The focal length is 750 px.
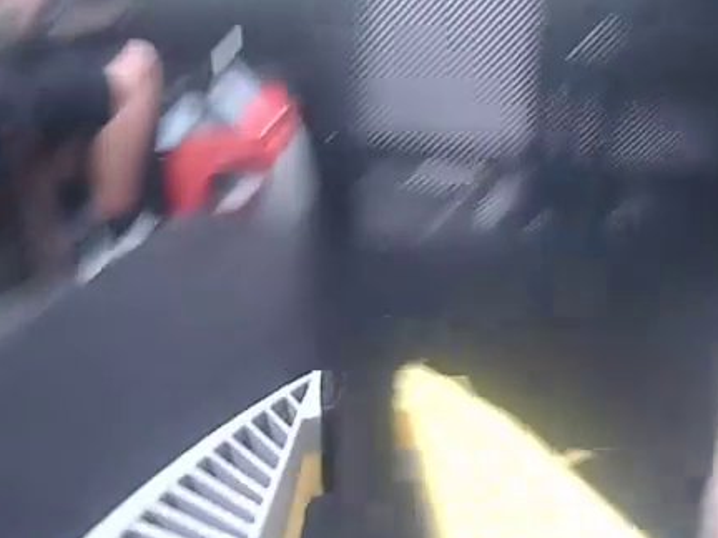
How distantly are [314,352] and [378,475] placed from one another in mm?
124

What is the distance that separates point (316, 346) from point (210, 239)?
7.95 inches

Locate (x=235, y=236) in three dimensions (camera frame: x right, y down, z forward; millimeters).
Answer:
(-106, -28, 657)

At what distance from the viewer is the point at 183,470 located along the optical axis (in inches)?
3.95

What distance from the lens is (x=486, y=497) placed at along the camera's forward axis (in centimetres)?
9.3

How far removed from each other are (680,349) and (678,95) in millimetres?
208

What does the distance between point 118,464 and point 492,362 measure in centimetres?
22.2

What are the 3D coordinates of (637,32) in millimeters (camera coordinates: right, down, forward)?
(205, -174, 545)

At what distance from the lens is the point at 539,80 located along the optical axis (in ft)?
1.923

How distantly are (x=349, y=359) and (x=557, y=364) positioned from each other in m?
0.130

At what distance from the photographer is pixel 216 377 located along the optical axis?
0.481 m

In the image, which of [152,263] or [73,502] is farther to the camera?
[152,263]

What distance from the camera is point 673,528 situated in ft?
1.115

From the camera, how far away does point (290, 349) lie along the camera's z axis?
50.2 cm

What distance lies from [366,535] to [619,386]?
0.173 metres

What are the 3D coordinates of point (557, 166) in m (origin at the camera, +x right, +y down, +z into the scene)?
(0.163, -0.084, 0.611)

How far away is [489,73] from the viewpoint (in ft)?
1.960

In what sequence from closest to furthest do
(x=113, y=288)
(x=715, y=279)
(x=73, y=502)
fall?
1. (x=73, y=502)
2. (x=715, y=279)
3. (x=113, y=288)

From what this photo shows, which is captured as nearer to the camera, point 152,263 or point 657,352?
point 657,352

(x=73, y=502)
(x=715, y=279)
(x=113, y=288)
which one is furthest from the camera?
(x=113, y=288)

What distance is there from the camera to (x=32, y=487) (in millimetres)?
413

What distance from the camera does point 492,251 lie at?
58.7 centimetres

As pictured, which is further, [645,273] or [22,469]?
[645,273]
